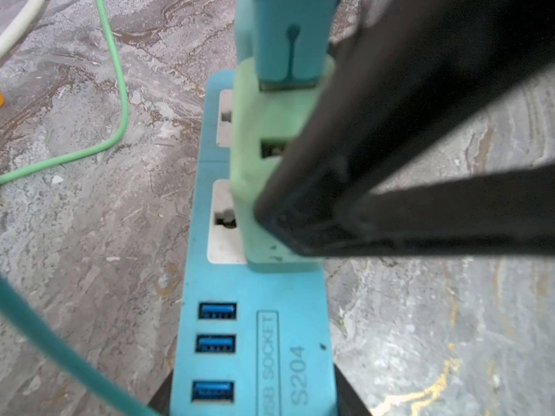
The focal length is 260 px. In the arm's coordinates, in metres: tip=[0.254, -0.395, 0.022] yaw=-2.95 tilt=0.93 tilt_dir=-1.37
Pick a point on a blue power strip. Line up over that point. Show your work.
Blue power strip: pixel (253, 394)
Going straight down, the gripper lands at: (253, 375)
Offset right in the picture ≈ 0.000 m
Offset up in the picture ≈ -0.003 m
Picture right, in the arm's axes = (cos(yaw), sin(yaw)) = (cos(-2.95), sin(-2.95)) = (-0.982, -0.190)
Picture up, in the arm's axes = (-sin(yaw), cos(yaw)) = (0.190, -0.982)
Move = offset right × picture right + offset up × picture up = 0.000 × (-0.982, -0.190) + (-0.003) × (0.190, -0.982) = (-0.001, 0.003) m
New position = tip + move = (0.254, -0.395) + (-0.001, 0.003) = (0.253, -0.392) m
Distance to move = √((-0.001)² + 0.003²) = 0.003 m
Already lined up (within 0.02 m)? 0.003 < 0.02, so yes
